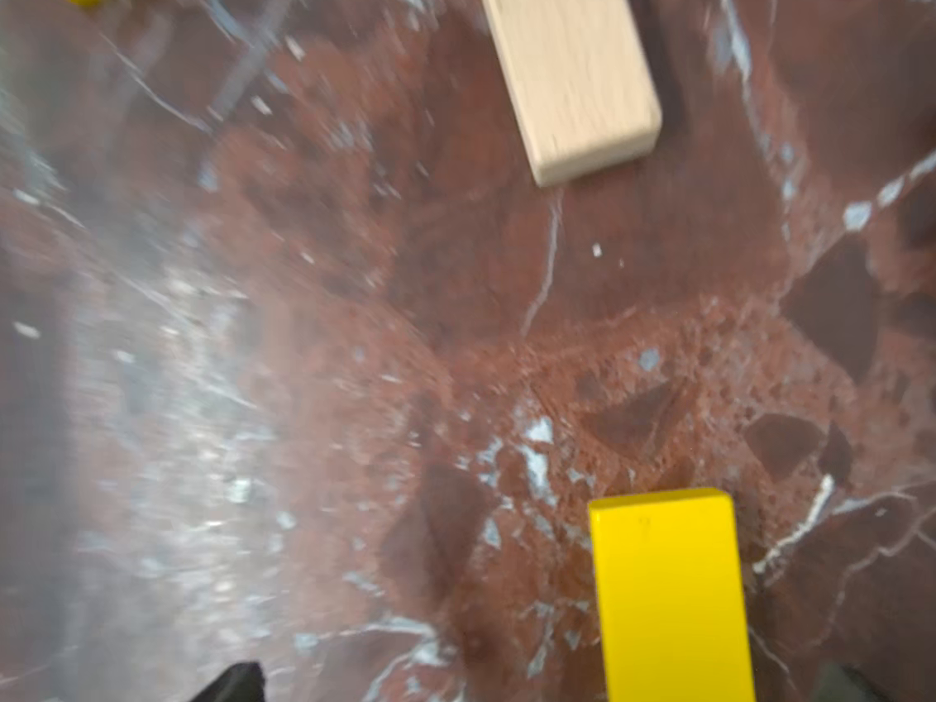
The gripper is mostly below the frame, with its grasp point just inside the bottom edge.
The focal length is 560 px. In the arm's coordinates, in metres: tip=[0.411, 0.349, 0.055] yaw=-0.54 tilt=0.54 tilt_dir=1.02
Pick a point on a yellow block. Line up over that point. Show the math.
Yellow block: pixel (671, 644)
Spot straight below the gripper: (540, 611)
Offset right in the image: about 0.027 m
Offset up in the image: about -0.002 m
Image right, in the arm's axes = (cos(yaw), sin(yaw)) = (cos(-0.54), sin(-0.54)) = (0.858, -0.514)
Image up, in the arm's axes = (-sin(yaw), cos(yaw)) = (0.514, 0.858)
Move = offset right * image right + offset up * image up = 0.027 * (0.858, -0.514) + (-0.002) * (0.514, 0.858) = (0.022, -0.016) m
Target = tip + move = (0.411, 0.349) + (0.022, -0.016) = (0.433, 0.333) m
Length of the move = sqrt(0.022^2 + (-0.016)^2) = 0.027 m
Lined up before moving (within 0.02 m)? 0.027 >= 0.02, so no
